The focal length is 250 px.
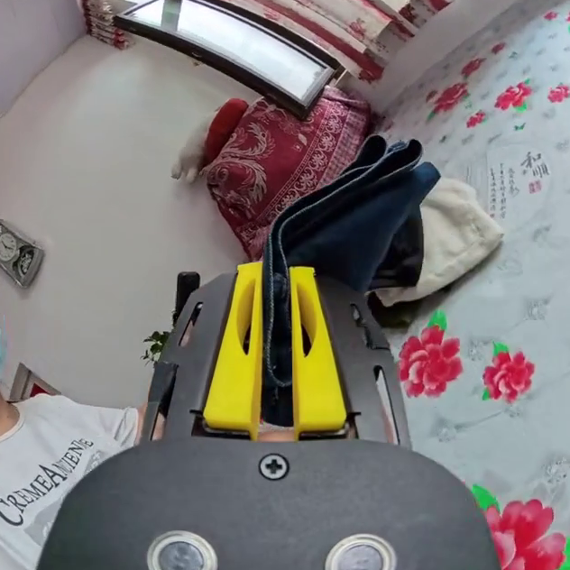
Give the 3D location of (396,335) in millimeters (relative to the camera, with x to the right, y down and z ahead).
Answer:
(248, 113, 533)

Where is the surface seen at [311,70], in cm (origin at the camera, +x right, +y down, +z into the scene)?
(18.8, -128.8, 121.0)

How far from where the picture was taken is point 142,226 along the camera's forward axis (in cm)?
131.7

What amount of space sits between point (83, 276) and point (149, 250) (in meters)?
0.457

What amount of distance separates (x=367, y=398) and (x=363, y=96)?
1591 mm

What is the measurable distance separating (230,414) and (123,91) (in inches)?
80.14

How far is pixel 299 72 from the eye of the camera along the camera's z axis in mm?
1191

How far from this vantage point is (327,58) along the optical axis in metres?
1.176

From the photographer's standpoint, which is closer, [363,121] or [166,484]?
[166,484]

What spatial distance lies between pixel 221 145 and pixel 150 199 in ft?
1.777

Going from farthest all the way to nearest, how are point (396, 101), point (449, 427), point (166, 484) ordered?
1. point (396, 101)
2. point (449, 427)
3. point (166, 484)

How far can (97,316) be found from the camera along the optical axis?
49.71 inches

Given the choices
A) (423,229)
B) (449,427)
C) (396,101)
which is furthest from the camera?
(396,101)

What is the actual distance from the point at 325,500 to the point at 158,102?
1.914 meters

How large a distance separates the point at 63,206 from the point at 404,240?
1.783 m

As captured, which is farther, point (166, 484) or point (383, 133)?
point (383, 133)

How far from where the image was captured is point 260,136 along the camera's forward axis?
109.1 centimetres

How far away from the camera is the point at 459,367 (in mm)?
366

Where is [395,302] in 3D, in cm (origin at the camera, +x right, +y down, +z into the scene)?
(23.6, 3.8, 51.7)

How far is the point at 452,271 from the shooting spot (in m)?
0.439

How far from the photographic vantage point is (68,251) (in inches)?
46.58

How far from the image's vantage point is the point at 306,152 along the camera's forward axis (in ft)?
3.700

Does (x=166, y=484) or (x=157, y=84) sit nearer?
(x=166, y=484)
